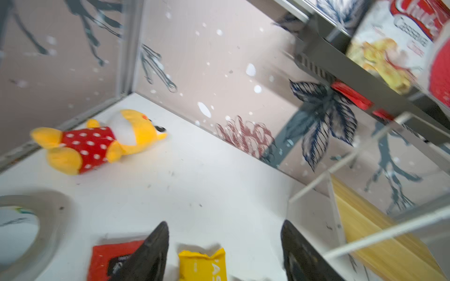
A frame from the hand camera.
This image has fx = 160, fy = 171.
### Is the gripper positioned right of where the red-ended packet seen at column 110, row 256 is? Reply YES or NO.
YES.

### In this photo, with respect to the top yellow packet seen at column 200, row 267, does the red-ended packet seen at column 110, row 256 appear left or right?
left

